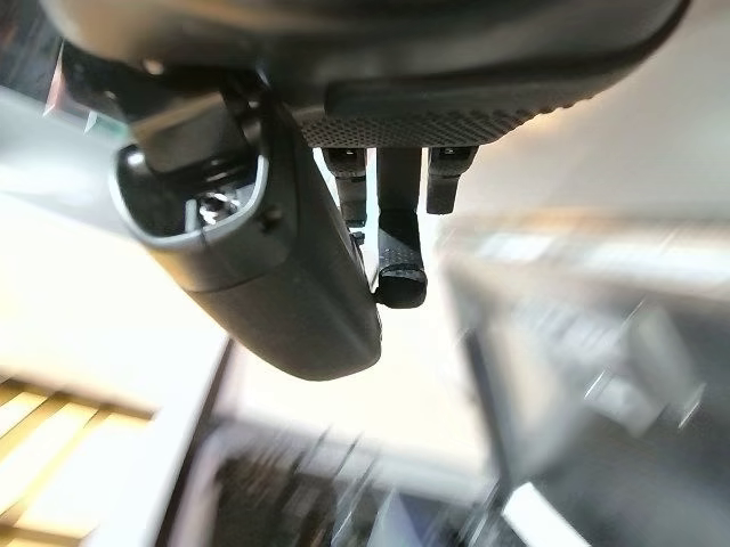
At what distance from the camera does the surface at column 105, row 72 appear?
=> 43 mm
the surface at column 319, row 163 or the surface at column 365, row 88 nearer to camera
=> The surface at column 365, row 88
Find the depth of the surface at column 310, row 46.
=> 43 mm
